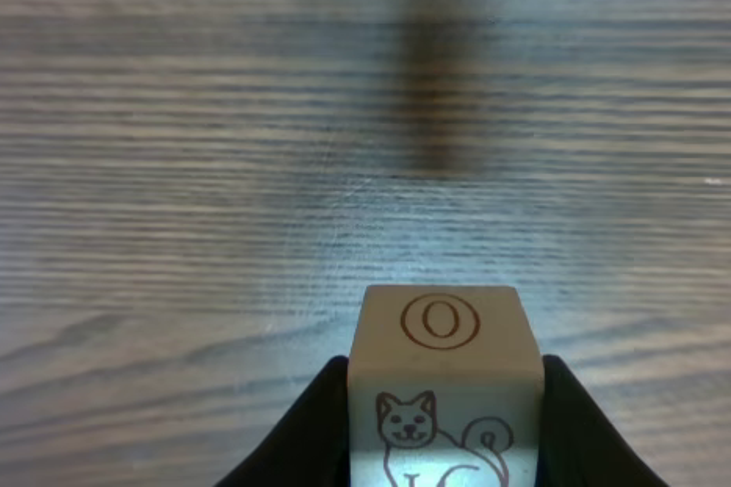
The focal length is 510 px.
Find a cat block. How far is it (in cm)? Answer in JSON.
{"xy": [445, 378], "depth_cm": 7.8}
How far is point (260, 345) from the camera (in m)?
0.169
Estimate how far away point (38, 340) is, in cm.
17.0
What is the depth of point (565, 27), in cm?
13.1
